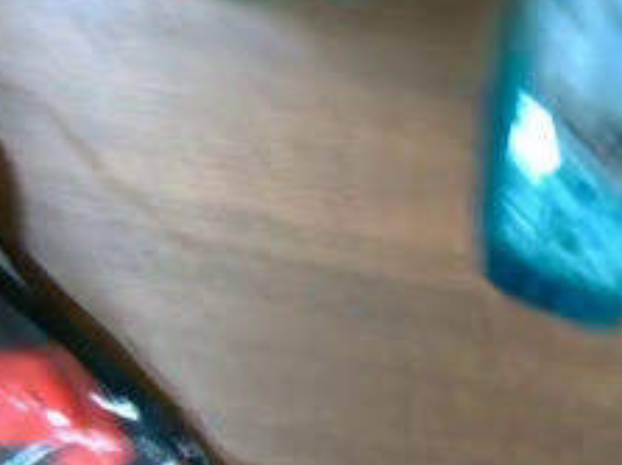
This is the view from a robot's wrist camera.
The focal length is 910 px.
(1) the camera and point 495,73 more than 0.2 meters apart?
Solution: Yes
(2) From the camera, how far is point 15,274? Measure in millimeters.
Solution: About 280 millimeters
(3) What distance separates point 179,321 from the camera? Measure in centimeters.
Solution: About 27.9 centimeters
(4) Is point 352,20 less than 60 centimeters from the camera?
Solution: Yes
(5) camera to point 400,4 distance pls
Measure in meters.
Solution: About 0.253 meters
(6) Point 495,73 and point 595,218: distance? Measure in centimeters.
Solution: About 13.6 centimeters
